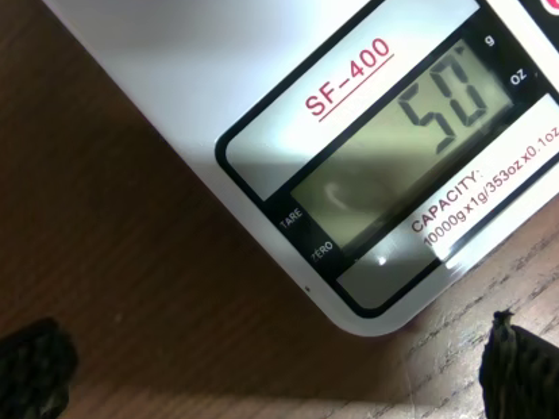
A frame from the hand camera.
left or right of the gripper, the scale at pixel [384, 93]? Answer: Easy: right.
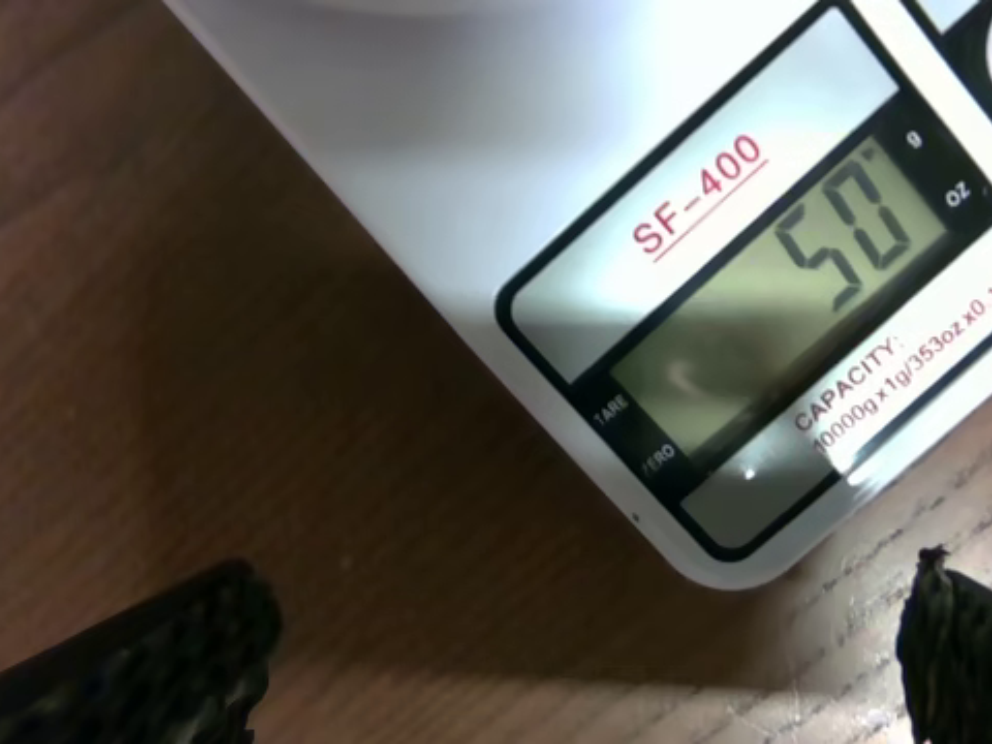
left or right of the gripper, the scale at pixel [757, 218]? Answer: Easy: right.
